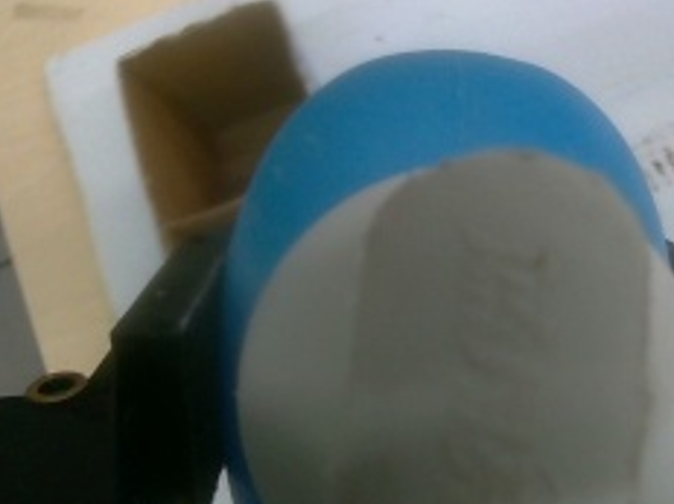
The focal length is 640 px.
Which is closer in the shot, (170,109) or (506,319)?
(506,319)

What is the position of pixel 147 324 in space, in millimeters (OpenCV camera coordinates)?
(-23, 9, 78)

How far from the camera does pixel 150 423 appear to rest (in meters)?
0.078

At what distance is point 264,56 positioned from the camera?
43.4cm

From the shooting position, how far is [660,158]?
460 mm

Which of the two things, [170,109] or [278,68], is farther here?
[278,68]

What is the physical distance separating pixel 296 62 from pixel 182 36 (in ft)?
0.332

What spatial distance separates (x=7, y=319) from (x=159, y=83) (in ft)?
3.434

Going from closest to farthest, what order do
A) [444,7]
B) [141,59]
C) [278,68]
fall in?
[141,59]
[278,68]
[444,7]

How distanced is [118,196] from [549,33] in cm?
36.9

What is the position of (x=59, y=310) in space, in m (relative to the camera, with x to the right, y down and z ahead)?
(-0.237, 0.050, 0.550)

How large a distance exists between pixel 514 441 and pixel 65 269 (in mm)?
549

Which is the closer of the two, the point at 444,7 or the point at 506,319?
the point at 506,319

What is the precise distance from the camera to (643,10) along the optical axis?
46.7 centimetres

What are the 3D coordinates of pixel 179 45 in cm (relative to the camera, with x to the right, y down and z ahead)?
(-9.6, -12.7, 38.8)

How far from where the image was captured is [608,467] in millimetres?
61

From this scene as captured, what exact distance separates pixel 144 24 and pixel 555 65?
1.111 feet

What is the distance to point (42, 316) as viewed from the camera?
55.4cm

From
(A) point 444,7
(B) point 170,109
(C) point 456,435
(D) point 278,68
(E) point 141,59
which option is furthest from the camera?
(A) point 444,7

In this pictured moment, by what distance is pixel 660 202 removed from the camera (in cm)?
45.9

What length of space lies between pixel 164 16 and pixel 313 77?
14.2 centimetres

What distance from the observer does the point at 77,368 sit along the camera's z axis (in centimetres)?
54.4

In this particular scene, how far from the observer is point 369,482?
2.46 inches
